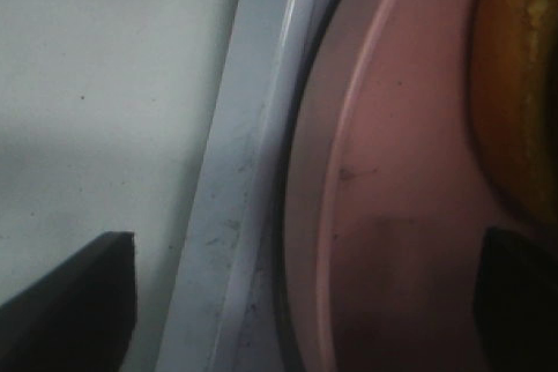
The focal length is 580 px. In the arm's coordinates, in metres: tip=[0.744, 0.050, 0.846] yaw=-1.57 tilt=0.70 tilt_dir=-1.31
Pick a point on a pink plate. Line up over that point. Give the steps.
Pink plate: pixel (401, 215)
Spot straight below the gripper: (300, 269)
Gap right in the image ≈ 0.063 m
Gap up in the image ≈ -0.010 m (measured parallel to the ground, though from here the point appears above the landing spot)
Image right, in the arm's axes = (cos(yaw), sin(yaw)) = (cos(-1.57), sin(-1.57)) = (0.001, -1.000)
Image up, in the arm's axes = (-sin(yaw), cos(yaw)) = (1.000, 0.001)
Move = gap right × image right + gap up × image up = 0.063 × (0.001, -1.000) + (-0.010) × (1.000, 0.001) = (-0.010, -0.063) m
Target = tip + move = (0.744, 0.050) + (-0.010, -0.063) = (0.734, -0.013) m
Distance to move = √((-0.010)² + (-0.063)²) = 0.064 m
Lined up to begin with (within 0.02 m)? 0.064 ≥ 0.02, so no
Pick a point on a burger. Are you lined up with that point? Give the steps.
Burger: pixel (550, 75)
Spot straight below the gripper: (300, 269)
Gap right in the image ≈ 0.093 m
Gap up in the image ≈ 0.035 m
Image right, in the arm's axes = (cos(yaw), sin(yaw)) = (cos(-1.57), sin(-1.57)) = (0.001, -1.000)
Image up, in the arm's axes = (-sin(yaw), cos(yaw)) = (1.000, 0.001)
Move = gap right × image right + gap up × image up = 0.093 × (0.001, -1.000) + 0.035 × (1.000, 0.001) = (0.035, -0.093) m
Target = tip + move = (0.744, 0.050) + (0.035, -0.093) = (0.779, -0.043) m
Distance to move = √(0.035² + (-0.093)²) = 0.099 m
Lined up (within 0.02 m)? 0.099 ≥ 0.02, so no
